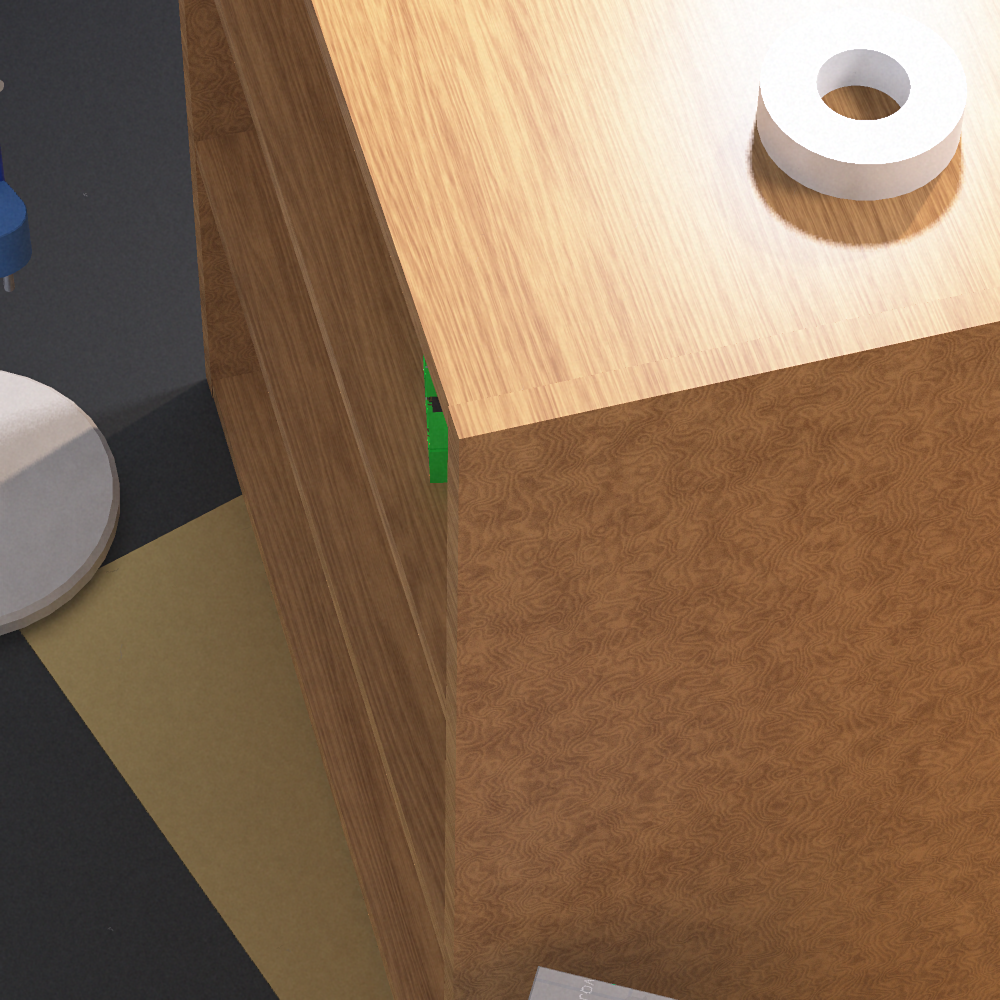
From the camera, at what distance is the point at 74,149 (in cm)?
212.5

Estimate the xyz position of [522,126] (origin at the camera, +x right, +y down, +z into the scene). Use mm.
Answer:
(8, -127, 1412)

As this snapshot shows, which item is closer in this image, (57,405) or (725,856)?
(725,856)

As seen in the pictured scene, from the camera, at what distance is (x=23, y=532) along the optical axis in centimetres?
196.8

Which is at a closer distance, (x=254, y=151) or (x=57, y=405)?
(x=254, y=151)

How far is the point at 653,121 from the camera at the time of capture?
1414 millimetres

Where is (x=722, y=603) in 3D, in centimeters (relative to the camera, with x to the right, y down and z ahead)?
(7.8, 3.6, 146.0)

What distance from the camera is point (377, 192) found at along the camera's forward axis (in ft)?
4.575

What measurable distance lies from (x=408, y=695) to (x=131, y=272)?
1.463 feet

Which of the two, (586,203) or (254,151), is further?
(254,151)

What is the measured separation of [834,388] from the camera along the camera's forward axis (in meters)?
1.371

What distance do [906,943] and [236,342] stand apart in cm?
48.7

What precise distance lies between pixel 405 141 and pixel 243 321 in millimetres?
591

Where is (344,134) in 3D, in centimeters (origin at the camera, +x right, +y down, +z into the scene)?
(-6.2, -14.5, 164.4)

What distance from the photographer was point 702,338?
53.58 inches

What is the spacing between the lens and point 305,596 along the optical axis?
195.0 centimetres

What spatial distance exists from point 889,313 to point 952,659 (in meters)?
0.211

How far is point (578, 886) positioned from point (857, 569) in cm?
20.4

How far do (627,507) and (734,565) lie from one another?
65 mm

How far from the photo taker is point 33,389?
201.7 centimetres

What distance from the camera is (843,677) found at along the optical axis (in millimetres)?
1525

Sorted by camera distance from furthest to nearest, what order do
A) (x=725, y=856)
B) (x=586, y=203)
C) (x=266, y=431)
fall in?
1. (x=266, y=431)
2. (x=725, y=856)
3. (x=586, y=203)

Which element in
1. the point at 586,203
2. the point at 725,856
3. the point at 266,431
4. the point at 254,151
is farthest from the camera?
the point at 266,431
